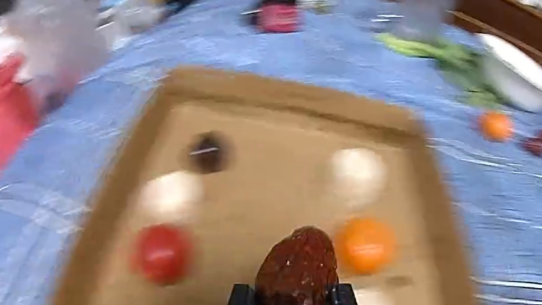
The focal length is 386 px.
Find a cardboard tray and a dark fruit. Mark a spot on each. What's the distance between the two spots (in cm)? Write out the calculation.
Cardboard tray: pixel (95, 293), depth ≈ 17.5 cm
Dark fruit: pixel (209, 151), depth ≈ 24.2 cm
Gap across the image ≈ 9.2 cm
Depth gap = 24.2 - 17.5 = 6.7 cm
Straight-line distance = sqrt(gap across the image^2 + depth gap^2) = sqrt(9.2^2 + 6.7^2) = 11.4 cm
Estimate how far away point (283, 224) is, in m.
0.24
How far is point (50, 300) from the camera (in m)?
0.13
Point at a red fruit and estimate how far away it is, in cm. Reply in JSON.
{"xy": [162, 254], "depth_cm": 17.7}
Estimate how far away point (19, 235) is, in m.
0.18
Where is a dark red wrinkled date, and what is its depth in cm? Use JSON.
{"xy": [296, 283], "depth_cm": 12.1}
